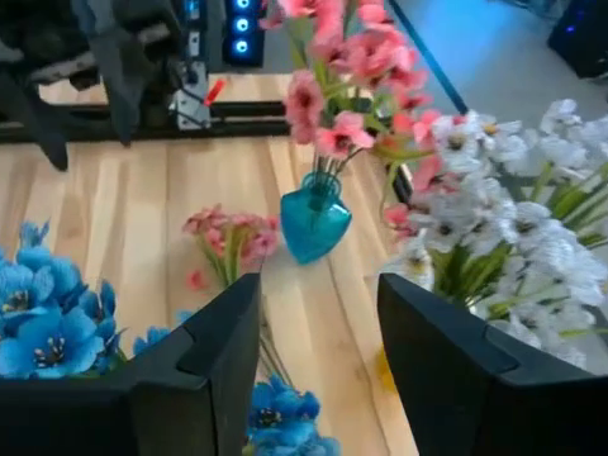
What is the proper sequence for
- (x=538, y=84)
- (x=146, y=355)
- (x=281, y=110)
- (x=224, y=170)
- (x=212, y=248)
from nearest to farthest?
1. (x=146, y=355)
2. (x=212, y=248)
3. (x=224, y=170)
4. (x=281, y=110)
5. (x=538, y=84)

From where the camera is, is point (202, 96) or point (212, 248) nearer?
point (212, 248)

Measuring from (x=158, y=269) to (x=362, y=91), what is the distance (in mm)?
372

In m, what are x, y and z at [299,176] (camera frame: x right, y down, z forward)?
(-0.008, -0.082, 0.655)

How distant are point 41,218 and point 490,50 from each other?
9.976 ft

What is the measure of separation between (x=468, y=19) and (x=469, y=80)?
0.873 metres

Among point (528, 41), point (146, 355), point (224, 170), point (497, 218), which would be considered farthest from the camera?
point (528, 41)

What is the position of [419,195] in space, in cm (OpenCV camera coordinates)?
(7.2, -2.0, 25.7)

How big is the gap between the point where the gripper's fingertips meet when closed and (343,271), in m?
0.452

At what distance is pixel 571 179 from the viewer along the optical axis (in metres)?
0.283

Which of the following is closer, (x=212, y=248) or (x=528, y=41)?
(x=212, y=248)

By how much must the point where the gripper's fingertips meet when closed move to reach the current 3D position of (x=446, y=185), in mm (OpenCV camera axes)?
(77, -42, 135)

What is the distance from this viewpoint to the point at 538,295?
9.13 inches

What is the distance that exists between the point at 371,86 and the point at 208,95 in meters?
0.504

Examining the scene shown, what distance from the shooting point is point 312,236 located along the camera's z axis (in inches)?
19.79

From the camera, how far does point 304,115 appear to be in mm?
249

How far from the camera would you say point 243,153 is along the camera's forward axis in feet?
2.193

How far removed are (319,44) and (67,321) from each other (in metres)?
0.196

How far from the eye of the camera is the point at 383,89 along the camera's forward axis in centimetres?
23.5

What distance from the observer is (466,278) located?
263mm

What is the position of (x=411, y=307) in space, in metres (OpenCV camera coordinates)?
(0.022, 0.016, 0.085)

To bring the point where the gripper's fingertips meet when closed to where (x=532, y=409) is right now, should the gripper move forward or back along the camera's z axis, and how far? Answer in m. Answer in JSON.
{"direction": "back", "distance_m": 0.058}

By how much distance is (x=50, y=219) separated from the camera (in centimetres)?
53.9

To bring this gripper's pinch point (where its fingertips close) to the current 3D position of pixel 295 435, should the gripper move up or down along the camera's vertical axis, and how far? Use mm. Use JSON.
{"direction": "down", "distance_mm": 67}

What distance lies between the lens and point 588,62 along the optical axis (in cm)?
269.0

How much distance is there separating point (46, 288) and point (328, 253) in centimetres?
43.2
